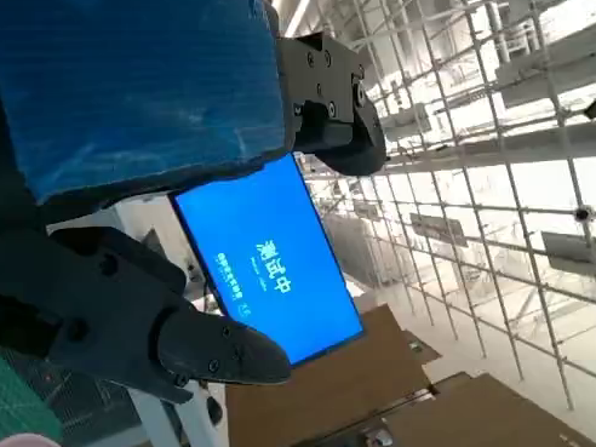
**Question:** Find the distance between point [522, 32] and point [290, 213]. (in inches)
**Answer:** roughly 97.8 inches

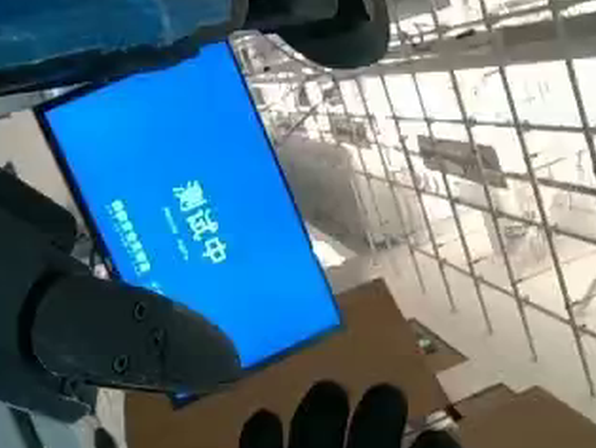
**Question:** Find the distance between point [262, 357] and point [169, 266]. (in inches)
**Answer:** roughly 9.3 inches

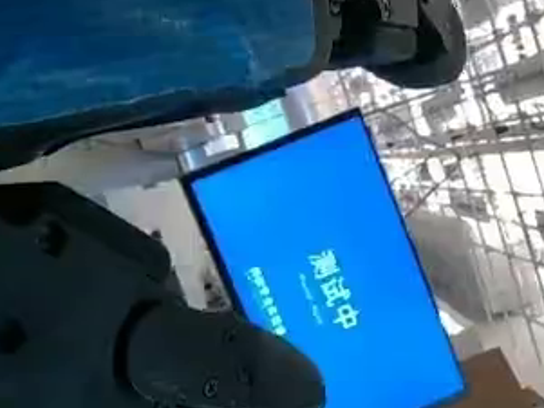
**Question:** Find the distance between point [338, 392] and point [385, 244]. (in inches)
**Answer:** roughly 11.6 inches

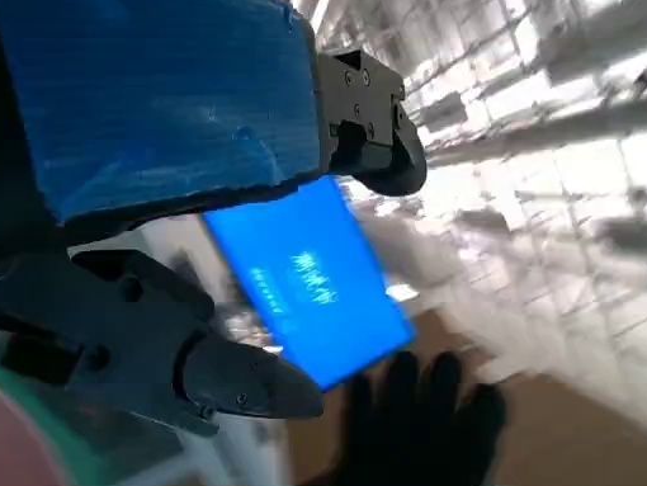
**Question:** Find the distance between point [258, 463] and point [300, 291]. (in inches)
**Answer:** roughly 17.6 inches

